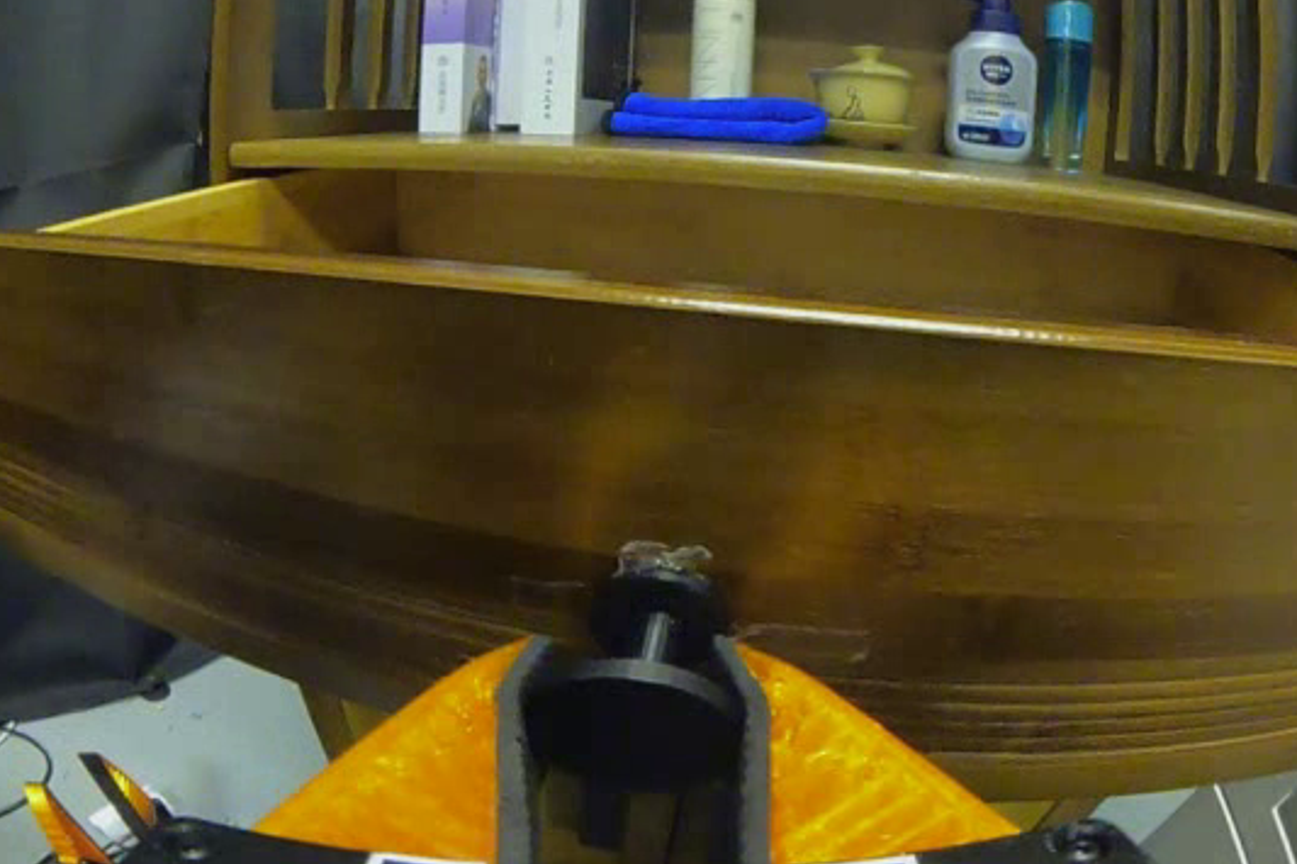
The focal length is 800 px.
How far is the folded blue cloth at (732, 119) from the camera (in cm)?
50.1
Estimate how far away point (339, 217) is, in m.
0.406
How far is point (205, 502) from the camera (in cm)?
17.0
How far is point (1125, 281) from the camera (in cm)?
37.6
